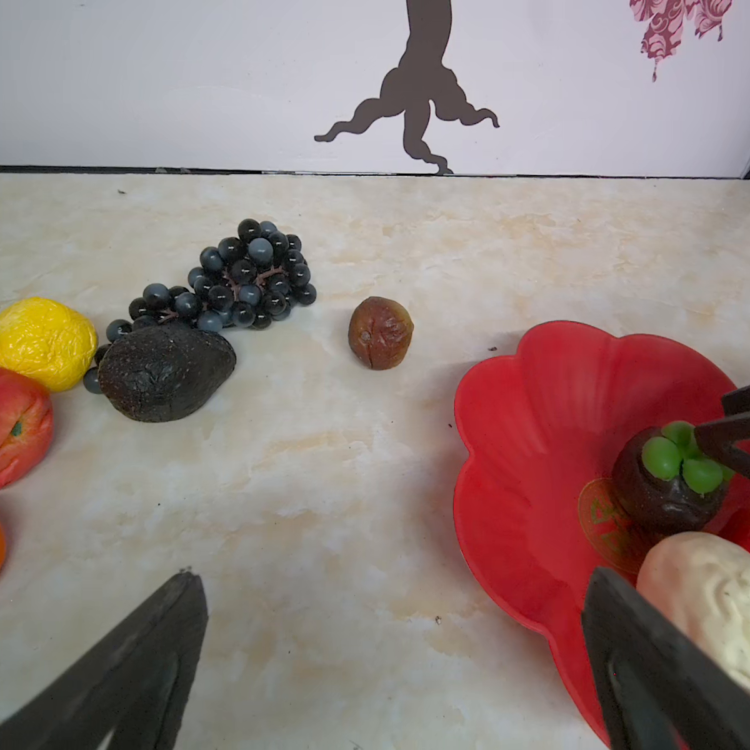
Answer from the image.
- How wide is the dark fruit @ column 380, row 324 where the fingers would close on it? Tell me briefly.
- It's about 46 mm across.
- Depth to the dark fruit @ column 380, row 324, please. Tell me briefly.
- 308 mm, roughly.
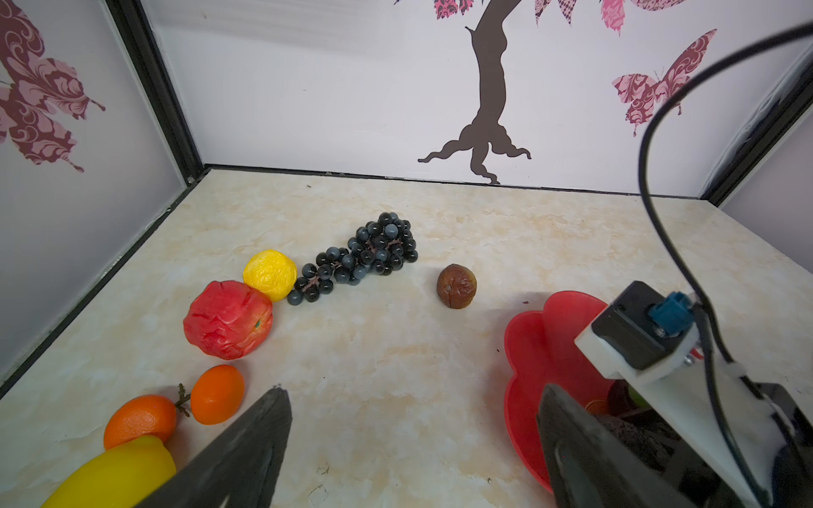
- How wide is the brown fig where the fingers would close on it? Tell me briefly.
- It's about 48 mm across.
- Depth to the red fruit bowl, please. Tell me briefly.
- 314 mm, roughly.
